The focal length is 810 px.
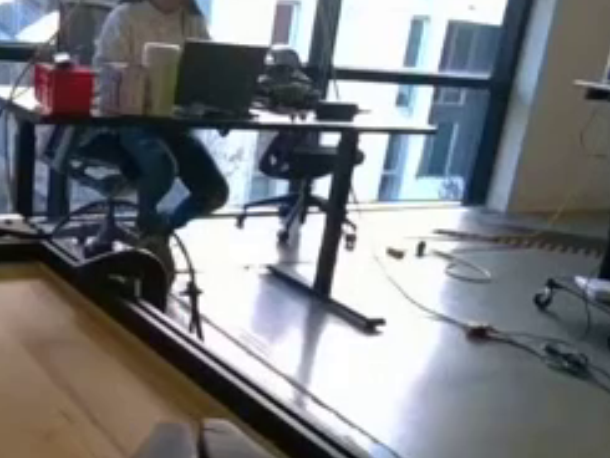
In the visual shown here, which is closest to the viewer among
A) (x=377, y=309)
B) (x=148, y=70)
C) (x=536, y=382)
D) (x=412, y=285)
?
(x=148, y=70)

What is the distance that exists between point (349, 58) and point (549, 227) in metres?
1.726

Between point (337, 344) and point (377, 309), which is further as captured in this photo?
point (377, 309)

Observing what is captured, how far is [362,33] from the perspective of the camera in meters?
4.999

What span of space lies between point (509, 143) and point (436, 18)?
0.952 m

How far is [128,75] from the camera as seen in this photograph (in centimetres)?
268.5

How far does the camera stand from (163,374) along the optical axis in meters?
0.574

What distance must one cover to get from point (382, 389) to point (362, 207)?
261.2 centimetres

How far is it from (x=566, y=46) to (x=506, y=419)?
326.8 centimetres

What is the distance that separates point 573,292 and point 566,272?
0.521m

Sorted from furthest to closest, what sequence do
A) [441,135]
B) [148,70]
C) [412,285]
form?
[441,135], [412,285], [148,70]

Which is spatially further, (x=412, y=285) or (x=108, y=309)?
(x=412, y=285)

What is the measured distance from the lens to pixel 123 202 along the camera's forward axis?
366.7 cm

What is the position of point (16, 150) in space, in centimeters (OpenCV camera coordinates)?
(-105.2, -29.3, 286.5)

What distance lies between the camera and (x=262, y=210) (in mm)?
4617

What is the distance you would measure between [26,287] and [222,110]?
2427mm

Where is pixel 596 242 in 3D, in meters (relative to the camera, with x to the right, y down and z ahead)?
(1.708, 0.109, 5.423)

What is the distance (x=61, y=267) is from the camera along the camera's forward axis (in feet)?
2.469

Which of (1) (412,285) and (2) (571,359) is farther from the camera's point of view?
(1) (412,285)

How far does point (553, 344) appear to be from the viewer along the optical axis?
3.496 metres

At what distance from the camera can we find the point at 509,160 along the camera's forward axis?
221.60 inches

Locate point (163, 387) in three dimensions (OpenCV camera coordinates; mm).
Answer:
(-99, 111, 555)

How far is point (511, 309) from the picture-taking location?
388.8cm
